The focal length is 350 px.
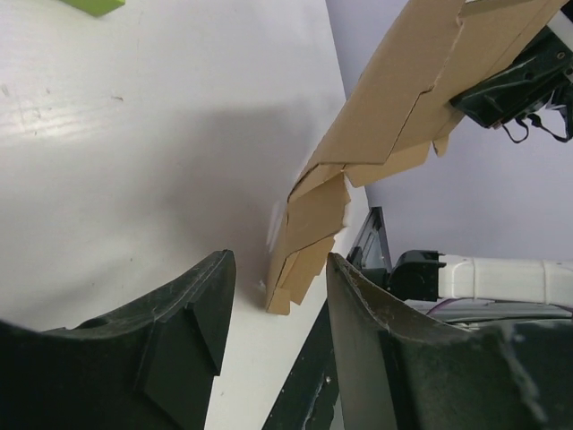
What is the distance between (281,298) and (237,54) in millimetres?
257

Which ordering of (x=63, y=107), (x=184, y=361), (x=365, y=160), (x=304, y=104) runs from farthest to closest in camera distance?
(x=304, y=104) → (x=63, y=107) → (x=365, y=160) → (x=184, y=361)

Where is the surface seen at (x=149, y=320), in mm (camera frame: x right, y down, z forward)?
(-30, 22, 74)

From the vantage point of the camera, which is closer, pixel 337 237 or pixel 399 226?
pixel 337 237

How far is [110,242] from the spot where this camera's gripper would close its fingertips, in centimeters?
11.7

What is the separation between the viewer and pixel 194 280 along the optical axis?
10.4cm

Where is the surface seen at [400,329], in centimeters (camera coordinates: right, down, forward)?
(2.2, 2.2, 6.9)

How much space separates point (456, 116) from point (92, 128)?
36.3cm

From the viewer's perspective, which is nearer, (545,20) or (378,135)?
(378,135)

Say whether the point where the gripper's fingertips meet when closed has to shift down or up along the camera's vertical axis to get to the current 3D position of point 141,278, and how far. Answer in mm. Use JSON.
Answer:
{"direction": "down", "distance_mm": 22}

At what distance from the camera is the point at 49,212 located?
0.581ft

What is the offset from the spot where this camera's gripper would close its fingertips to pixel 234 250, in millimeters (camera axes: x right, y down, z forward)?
(-46, 13, 169)

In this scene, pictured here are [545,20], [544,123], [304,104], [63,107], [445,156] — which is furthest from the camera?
[445,156]

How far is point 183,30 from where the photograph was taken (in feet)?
0.946

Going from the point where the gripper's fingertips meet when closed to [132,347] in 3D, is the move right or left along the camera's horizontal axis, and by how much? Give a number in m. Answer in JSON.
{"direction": "left", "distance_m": 0.021}

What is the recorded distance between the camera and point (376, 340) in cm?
6.1

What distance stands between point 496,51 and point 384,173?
0.160 metres

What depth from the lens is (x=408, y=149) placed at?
41.2 cm

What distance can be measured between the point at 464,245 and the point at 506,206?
0.123 meters

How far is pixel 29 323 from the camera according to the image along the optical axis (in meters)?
0.164

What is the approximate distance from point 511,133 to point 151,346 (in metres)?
0.805

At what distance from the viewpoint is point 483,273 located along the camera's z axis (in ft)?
1.653

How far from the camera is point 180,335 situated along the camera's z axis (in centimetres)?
7.8

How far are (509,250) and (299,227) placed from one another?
2.578ft

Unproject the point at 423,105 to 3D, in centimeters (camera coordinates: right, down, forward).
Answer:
(12.5, -10.6, 32.7)

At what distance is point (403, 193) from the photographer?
0.813m

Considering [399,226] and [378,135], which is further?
[399,226]
